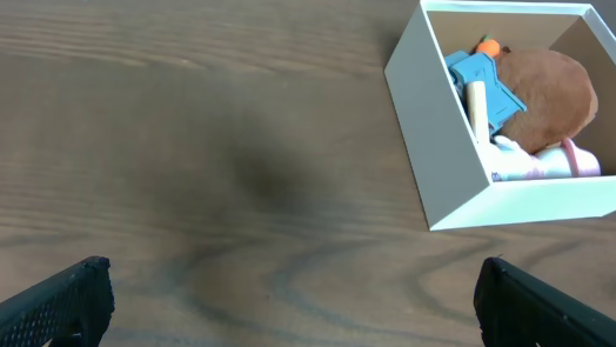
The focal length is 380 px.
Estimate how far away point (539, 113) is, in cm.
34.6
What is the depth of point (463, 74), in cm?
33.8
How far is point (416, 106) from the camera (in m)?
0.358
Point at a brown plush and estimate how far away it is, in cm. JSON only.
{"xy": [542, 75], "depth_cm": 34.2}
